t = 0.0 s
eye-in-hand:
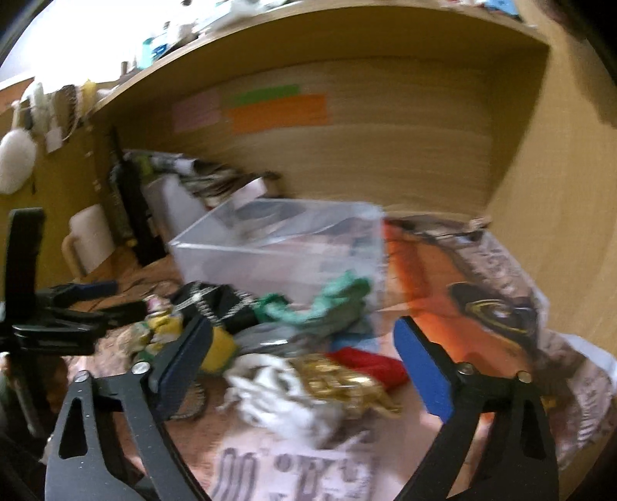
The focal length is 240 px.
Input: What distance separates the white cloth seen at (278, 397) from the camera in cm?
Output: 12.9 cm
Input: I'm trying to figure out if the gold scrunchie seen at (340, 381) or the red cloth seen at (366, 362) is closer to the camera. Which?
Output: the gold scrunchie
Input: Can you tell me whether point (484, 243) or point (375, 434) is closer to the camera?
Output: point (375, 434)
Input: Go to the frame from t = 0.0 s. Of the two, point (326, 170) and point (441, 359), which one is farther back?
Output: point (326, 170)
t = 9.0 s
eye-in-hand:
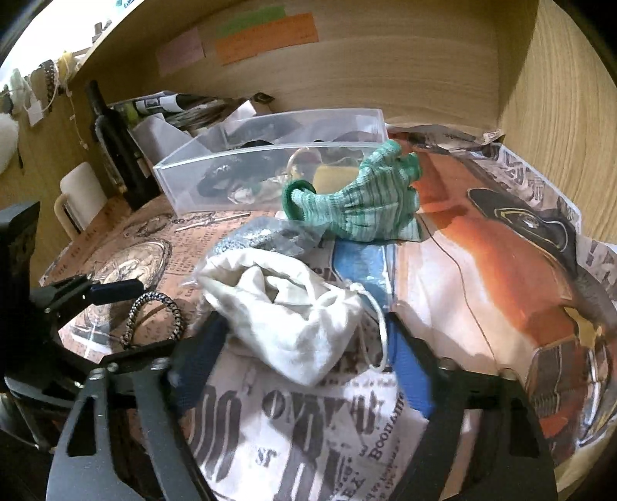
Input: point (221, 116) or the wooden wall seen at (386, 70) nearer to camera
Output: the wooden wall seen at (386, 70)
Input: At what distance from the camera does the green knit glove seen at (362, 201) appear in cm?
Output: 15.0 cm
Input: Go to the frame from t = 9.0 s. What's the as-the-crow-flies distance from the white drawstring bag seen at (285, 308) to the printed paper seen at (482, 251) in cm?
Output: 14.5 cm
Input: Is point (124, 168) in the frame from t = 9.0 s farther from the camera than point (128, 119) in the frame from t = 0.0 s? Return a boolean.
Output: false
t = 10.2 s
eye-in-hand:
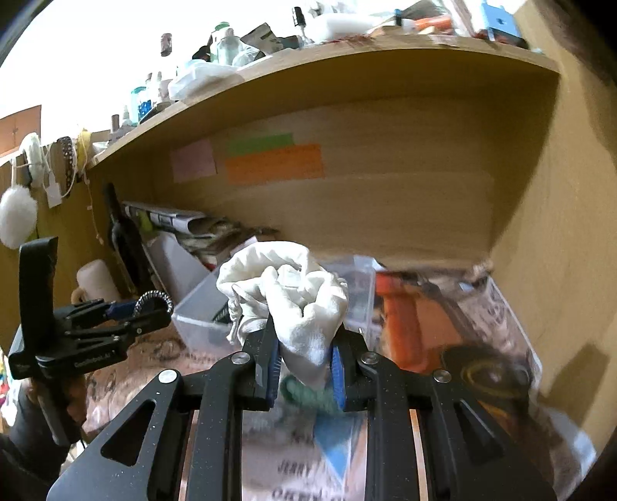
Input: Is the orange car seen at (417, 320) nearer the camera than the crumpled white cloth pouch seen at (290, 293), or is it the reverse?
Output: the crumpled white cloth pouch
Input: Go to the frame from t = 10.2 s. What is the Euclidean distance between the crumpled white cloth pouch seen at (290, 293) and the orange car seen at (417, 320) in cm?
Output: 28.3 cm
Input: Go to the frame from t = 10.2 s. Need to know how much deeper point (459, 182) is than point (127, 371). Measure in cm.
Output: 6.2 cm
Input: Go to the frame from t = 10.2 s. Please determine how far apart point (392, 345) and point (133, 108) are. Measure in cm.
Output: 64.5 cm
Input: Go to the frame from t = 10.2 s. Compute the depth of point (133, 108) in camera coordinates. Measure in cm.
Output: 33.3 cm
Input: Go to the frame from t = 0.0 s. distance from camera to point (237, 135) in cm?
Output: 45.6 cm
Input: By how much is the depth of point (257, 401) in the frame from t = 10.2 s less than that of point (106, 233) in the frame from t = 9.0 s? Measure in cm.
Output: 28.3 cm
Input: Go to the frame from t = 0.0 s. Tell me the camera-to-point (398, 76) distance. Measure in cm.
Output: 30.3 cm
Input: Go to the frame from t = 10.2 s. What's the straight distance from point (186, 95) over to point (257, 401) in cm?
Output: 27.8 cm
